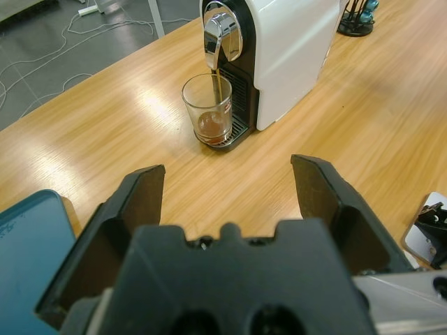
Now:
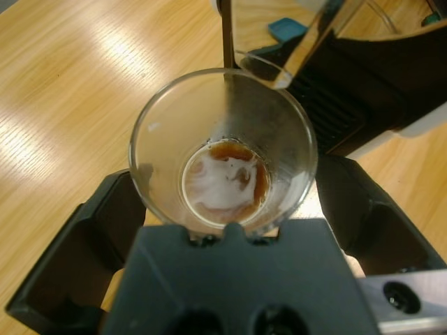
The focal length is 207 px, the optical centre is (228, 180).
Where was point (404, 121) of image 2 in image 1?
[251, 81]
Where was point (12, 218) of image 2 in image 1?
[118, 145]
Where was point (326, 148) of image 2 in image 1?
[245, 101]
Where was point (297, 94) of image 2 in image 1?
[230, 81]
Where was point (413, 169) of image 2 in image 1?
[310, 129]
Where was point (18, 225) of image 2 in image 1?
[120, 147]
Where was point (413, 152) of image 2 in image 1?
[311, 122]
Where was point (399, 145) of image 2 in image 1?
[304, 120]
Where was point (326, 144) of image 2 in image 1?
[244, 100]
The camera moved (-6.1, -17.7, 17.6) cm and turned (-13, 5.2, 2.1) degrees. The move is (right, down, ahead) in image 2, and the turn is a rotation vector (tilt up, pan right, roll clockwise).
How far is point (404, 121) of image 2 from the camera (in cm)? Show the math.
Same point in image 1: (251, 81)
Lens distortion: small
Corrected for the turn = (251, 81) rotated by (13, -5.2, -2.1) degrees = (229, 15)
Parallax in x = 229 - 404 = -175 px
Pixels from centre = 229 - 228 = 1 px
Depth = (focal length * move right - pixels from centre * move ahead) / parallax = (207 * (-6.1) - 1 * 17.6) / (-175) = (-1262.7 - 17.6) / (-175) = -1280.3 / (-175) = 7.3 cm
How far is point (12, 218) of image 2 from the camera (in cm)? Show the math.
Same point in image 1: (118, 145)
Lens distortion: too large to triangulate
Depth by eye ~ 17.4 cm
